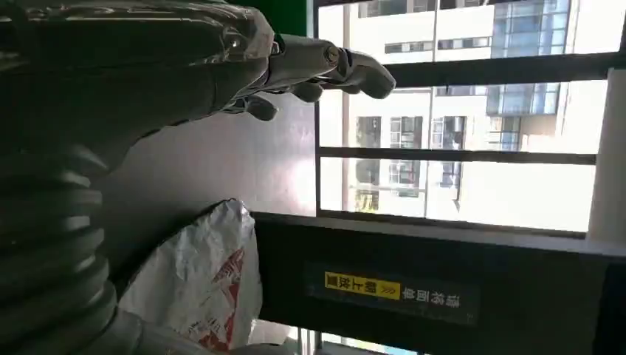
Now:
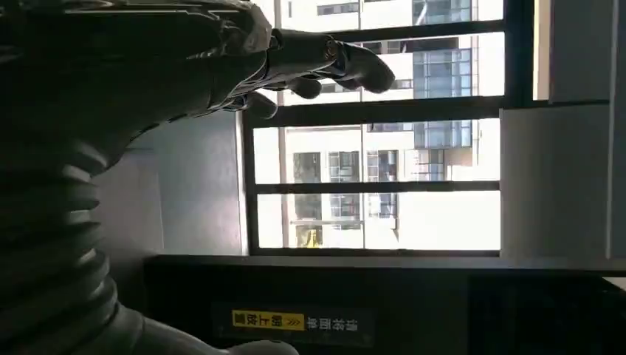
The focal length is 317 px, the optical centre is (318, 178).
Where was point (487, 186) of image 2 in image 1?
[572, 159]
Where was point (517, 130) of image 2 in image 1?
[621, 96]
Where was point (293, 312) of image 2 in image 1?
[389, 280]
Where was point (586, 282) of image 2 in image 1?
out of view
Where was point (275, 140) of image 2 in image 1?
[339, 103]
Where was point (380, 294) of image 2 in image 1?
[489, 272]
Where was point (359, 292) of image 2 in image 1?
[464, 267]
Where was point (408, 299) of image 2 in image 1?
[522, 279]
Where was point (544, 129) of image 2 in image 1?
out of view
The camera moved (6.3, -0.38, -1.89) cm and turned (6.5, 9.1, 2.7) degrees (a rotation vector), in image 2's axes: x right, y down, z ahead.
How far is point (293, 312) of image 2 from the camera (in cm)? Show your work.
Match in image 1: (389, 280)
Lens distortion: small
With the camera's turn undone = (389, 280) rotated by (-6.5, -9.1, -2.7) degrees = (345, 316)
Parallax in x = 345 − 293 = 52 px
Pixels from centre = 345 − 318 = 27 px
Depth = (focal length × move right − pixels from centre × move ahead) / parallax = (317 × 6.3 − 27 × (-1.89)) / 52 = (1997.1 − (-51.03)) / 52 = 2048.13 / 52 = 39.4 cm
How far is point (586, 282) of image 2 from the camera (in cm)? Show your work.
Match in image 1: out of view, so can't triangulate
Depth ≈ 33.0 cm
